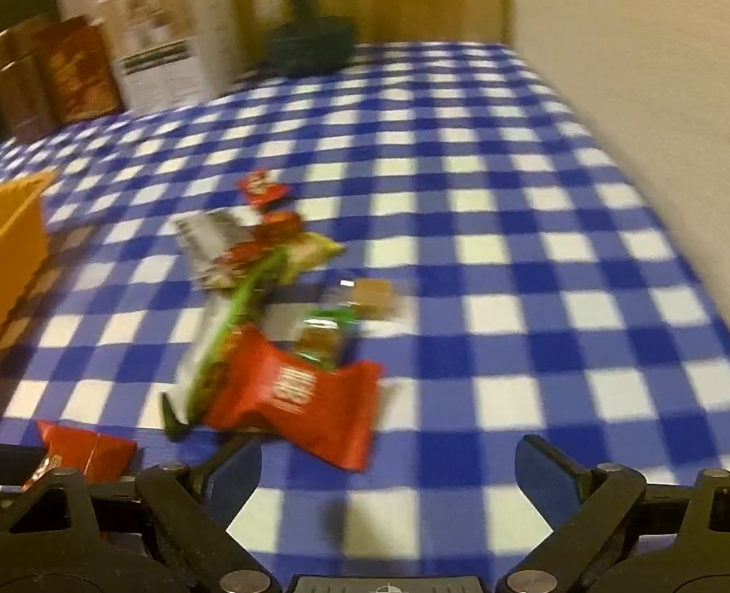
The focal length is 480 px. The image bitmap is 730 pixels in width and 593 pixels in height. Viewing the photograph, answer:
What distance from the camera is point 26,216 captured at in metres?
0.315

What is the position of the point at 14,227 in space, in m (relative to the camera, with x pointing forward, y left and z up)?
(0.299, 0.265, 0.056)

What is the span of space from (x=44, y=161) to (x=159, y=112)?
0.572 feet

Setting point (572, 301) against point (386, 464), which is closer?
point (386, 464)

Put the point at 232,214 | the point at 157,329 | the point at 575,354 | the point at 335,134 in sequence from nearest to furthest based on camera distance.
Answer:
1. the point at 575,354
2. the point at 157,329
3. the point at 232,214
4. the point at 335,134

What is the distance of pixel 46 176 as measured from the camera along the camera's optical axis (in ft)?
1.125

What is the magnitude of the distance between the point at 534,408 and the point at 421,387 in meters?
0.053

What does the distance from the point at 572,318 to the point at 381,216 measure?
146mm

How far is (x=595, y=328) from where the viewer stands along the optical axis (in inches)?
9.18

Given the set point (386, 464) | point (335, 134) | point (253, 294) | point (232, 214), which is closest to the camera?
point (386, 464)

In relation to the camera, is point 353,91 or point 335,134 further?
point 353,91

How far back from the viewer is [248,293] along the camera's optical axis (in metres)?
0.241

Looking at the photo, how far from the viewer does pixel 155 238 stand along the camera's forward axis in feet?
1.141

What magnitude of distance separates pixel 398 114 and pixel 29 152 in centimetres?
55.1

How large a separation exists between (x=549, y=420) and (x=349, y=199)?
216 millimetres

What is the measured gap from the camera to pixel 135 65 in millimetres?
542

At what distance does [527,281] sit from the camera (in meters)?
0.265

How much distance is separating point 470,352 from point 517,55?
1.797 feet

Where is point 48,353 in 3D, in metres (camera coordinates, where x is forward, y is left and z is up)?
(0.269, 0.206, -0.034)

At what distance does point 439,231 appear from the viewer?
1.013ft

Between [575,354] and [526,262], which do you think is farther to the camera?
[526,262]

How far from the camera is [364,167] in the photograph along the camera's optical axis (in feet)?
1.263

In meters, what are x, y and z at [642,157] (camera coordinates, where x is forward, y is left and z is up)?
(0.320, -0.209, 0.109)
